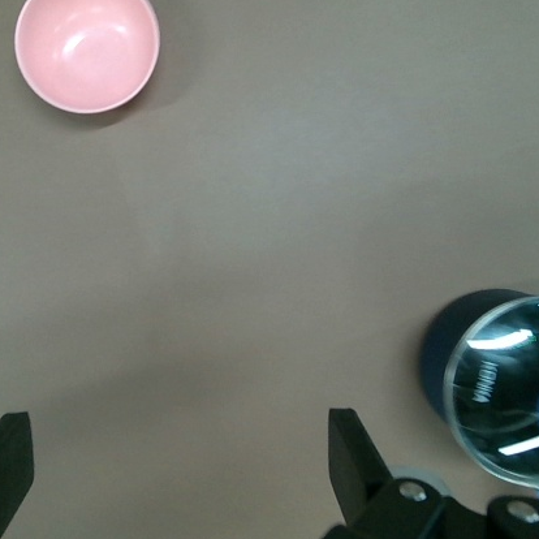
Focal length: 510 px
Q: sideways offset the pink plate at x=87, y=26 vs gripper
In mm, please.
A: 111 mm left or so.
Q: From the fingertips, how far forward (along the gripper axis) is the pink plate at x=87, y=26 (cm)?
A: Roughly 36.4 cm ahead of the tips.
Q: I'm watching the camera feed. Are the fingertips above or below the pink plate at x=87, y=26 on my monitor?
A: In the image, the fingertips are below the pink plate at x=87, y=26.
